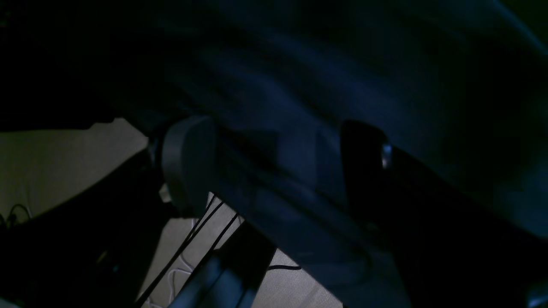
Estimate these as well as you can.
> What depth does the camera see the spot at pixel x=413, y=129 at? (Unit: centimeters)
14.8 centimeters
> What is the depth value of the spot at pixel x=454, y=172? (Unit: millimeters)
146 millimeters
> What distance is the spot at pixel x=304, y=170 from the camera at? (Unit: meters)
0.165 meters
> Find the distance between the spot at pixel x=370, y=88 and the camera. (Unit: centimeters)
14.9 centimeters
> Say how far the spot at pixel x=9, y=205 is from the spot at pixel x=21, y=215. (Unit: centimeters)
11.3 centimeters
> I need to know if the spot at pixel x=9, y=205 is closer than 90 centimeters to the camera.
no
